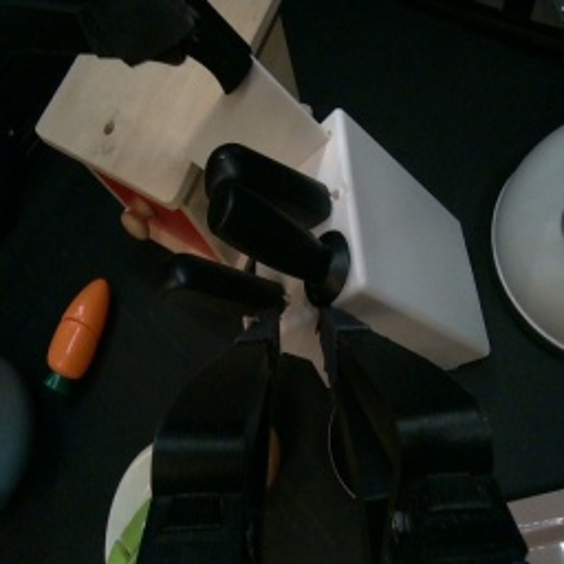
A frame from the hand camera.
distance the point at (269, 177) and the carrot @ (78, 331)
26.9 cm

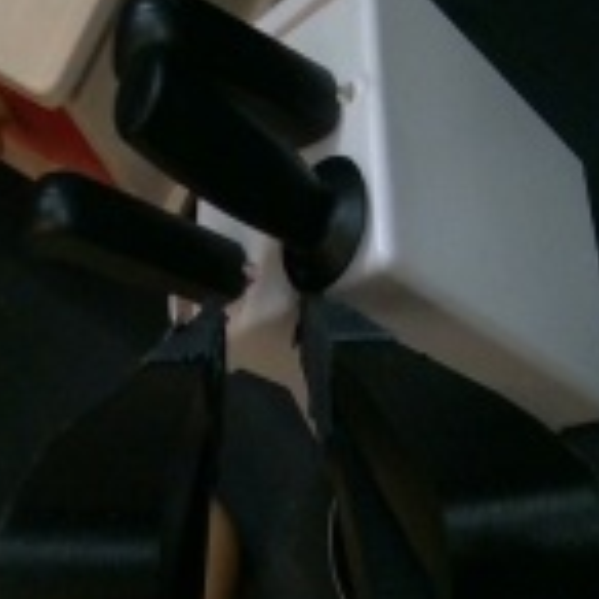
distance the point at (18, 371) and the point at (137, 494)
26.3 cm

